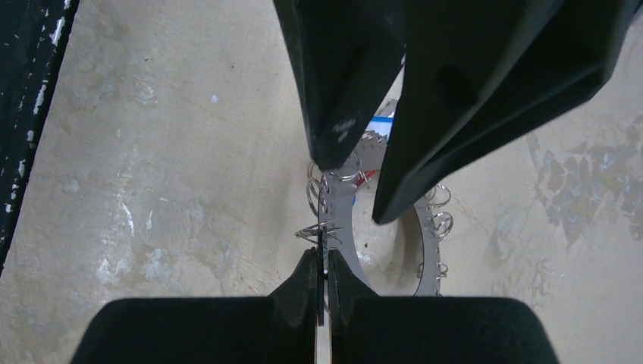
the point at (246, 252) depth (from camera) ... 23.8 cm
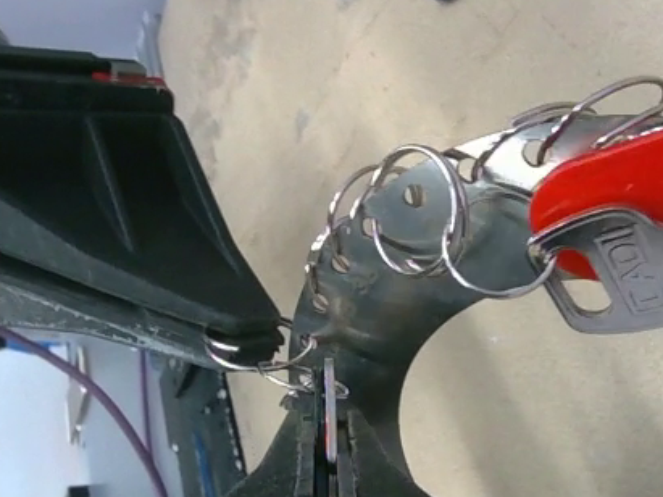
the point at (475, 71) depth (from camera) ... 25.2 cm
